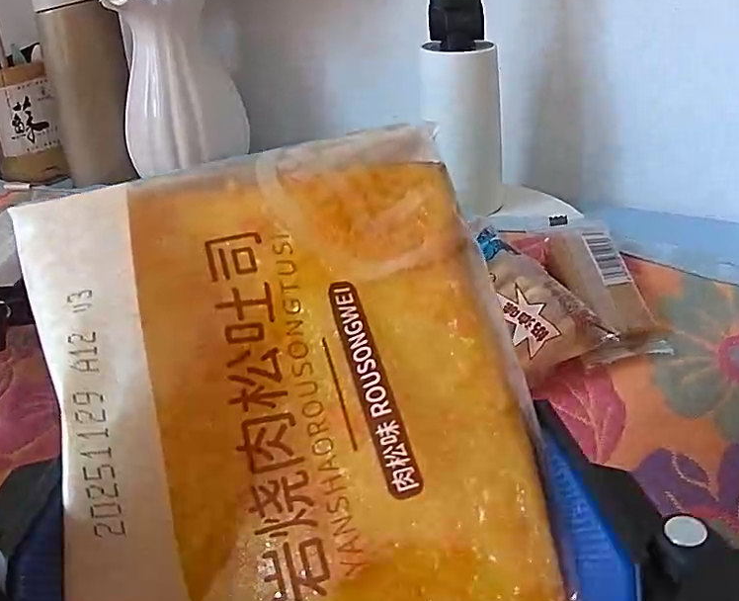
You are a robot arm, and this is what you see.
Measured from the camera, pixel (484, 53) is 12 inches away.
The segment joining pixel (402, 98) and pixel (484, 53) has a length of 5 inches.
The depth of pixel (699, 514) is 7 inches.
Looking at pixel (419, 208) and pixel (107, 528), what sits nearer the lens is pixel (107, 528).
